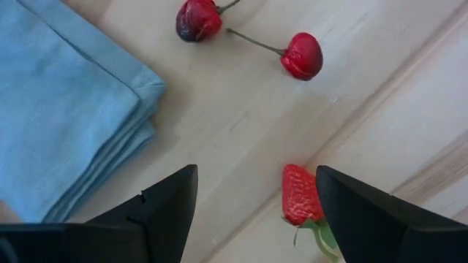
How far forward, along the gripper's axis, is the folded cloth @ 62,109 from the tips of the jaws? Report lengths in m. No need to be exact. Just the number.

0.03

what sideways move puts the gripper in line with the folded cloth @ 62,109? Report lengths in m. No need to be exact.

left: 0.11

In the gripper's own coordinates, how far up or down is the strawberry @ 298,193 from its approach axis? Report lengths in m. No need to be exact.

down: 0.02

